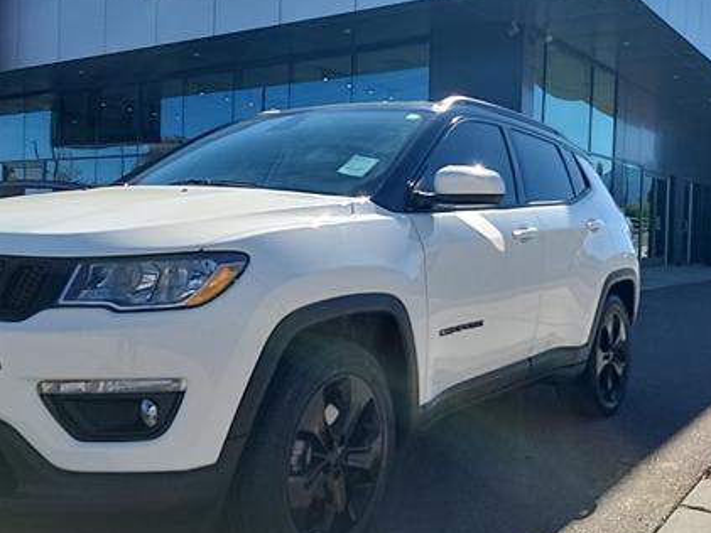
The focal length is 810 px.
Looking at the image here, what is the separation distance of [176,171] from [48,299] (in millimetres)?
1730

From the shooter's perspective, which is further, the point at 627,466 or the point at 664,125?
the point at 664,125

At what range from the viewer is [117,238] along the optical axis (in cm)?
244

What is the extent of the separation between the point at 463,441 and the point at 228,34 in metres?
10.7

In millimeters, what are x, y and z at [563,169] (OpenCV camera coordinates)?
(1270, -599, 5071)

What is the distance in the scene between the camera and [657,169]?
76.6ft

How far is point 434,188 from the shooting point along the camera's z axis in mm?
3301

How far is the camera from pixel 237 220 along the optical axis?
2681mm

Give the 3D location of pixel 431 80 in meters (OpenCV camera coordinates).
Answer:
(1.31, -3.24, 14.09)

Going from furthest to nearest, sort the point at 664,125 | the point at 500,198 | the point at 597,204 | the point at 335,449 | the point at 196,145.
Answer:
the point at 664,125 → the point at 597,204 → the point at 196,145 → the point at 500,198 → the point at 335,449

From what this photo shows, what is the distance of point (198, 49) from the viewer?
15.3m

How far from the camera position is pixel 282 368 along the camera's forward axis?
274 cm

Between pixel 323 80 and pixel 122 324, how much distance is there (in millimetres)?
14224

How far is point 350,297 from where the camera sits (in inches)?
113

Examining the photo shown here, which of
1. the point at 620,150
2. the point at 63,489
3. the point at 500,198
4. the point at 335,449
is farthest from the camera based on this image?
the point at 620,150

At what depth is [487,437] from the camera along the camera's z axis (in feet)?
15.9

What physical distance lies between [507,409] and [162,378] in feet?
11.6

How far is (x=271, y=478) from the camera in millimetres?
2650

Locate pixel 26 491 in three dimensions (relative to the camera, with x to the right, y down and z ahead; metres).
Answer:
(-0.97, 0.66, 2.36)

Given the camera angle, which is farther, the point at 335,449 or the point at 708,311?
the point at 708,311

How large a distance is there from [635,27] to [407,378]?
12.6 m

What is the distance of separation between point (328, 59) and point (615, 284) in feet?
37.4

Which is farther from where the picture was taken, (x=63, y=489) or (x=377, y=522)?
(x=377, y=522)
